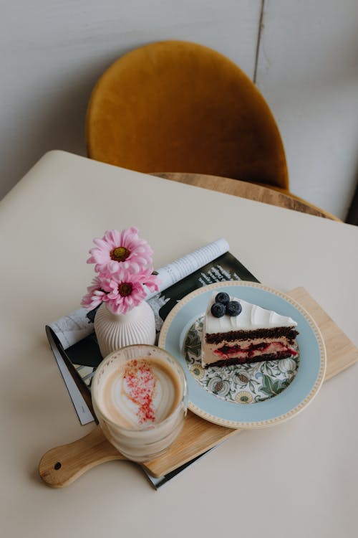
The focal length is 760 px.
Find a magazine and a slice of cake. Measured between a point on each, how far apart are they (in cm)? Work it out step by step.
Magazine: pixel (172, 291), depth ≈ 99.0 cm
Slice of cake: pixel (244, 333), depth ≈ 91.2 cm
Difference across the image ≈ 10.0 cm
Depth difference = 99.0 - 91.2 = 7.8 cm
Total distance = sqrt(difference across the image^2 + depth difference^2) = sqrt(10.0^2 + 7.8^2) = 12.7 cm
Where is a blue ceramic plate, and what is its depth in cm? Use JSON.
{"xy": [237, 407], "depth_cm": 86.0}
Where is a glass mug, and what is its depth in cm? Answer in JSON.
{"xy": [139, 400], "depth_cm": 81.7}
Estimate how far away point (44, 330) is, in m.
0.948
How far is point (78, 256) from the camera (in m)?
1.037
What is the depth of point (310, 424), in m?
0.866
